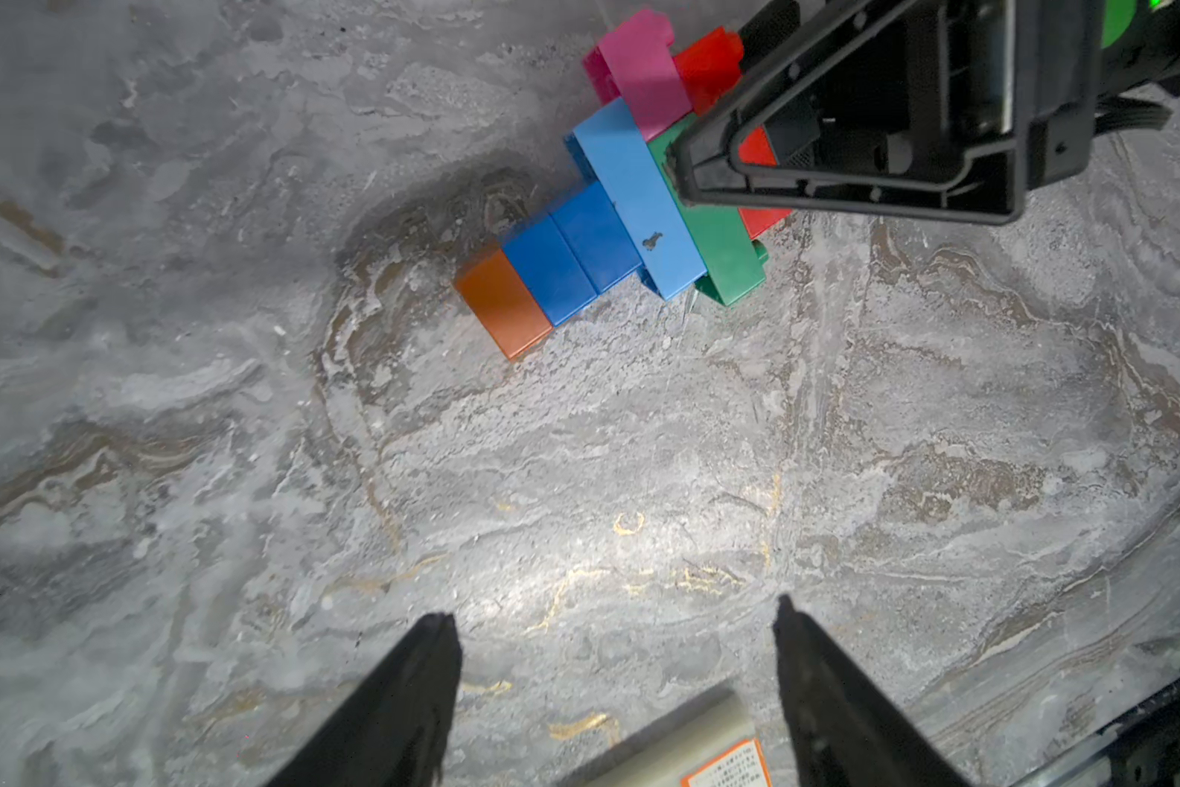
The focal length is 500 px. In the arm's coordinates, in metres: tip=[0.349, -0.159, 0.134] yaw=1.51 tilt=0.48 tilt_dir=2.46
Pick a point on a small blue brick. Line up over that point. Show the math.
Small blue brick: pixel (537, 249)
Spot straight below the gripper: (536, 464)
Offset right in the picture ≈ -0.003 m
Offset up in the picture ≈ 0.080 m
Picture right, in the arm's axes = (cos(yaw), sin(yaw)) = (cos(1.51), sin(1.51)) = (0.061, 0.998)
Picture up, in the arm's axes = (-sin(yaw), cos(yaw)) = (-0.998, 0.061)
Move = offset right × picture right + offset up × picture up = -0.003 × (0.061, 0.998) + 0.080 × (-0.998, 0.061) = (-0.080, 0.002) m
Goal = tip + move = (0.349, -0.159) + (-0.080, 0.002) = (0.269, -0.157) m
Distance to move = √((-0.080)² + 0.002²) = 0.080 m
Already lined up (within 0.02 m)? 0.080 ≥ 0.02, so no
